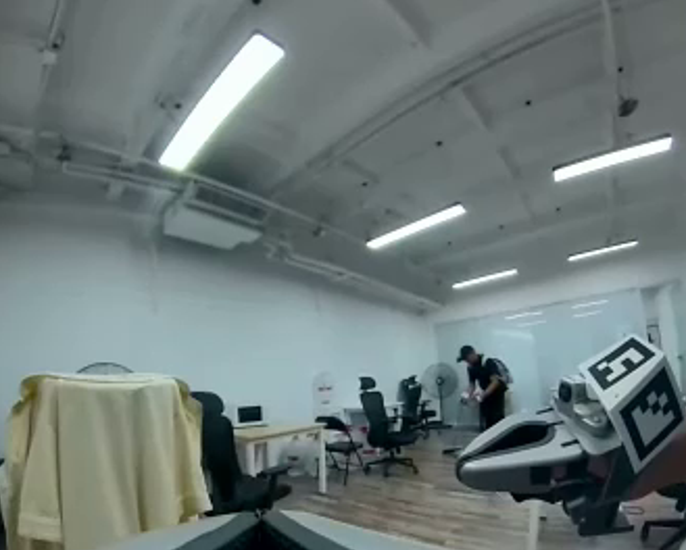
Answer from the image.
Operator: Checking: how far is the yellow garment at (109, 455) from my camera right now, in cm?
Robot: 39.8cm
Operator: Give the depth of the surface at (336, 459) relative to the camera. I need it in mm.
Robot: 3840mm
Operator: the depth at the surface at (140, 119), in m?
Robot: 2.129m
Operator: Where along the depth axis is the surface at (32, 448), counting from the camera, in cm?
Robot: 31.8cm
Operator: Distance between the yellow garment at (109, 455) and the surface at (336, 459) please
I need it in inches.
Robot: 161.0in
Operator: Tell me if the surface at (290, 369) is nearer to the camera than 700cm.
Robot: yes
